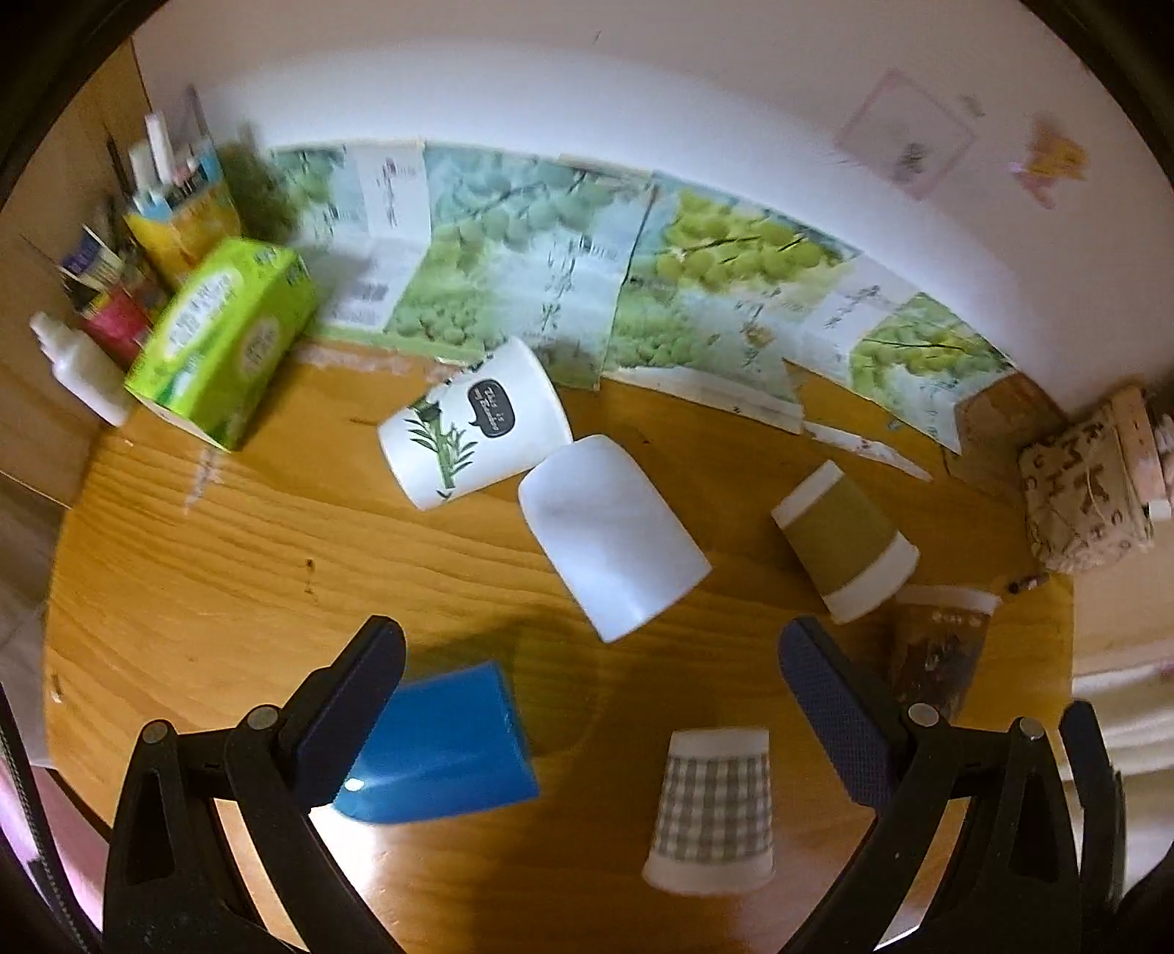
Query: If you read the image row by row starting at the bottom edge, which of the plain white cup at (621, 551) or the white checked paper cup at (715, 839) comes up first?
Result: The white checked paper cup.
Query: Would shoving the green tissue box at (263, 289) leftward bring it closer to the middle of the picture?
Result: No.
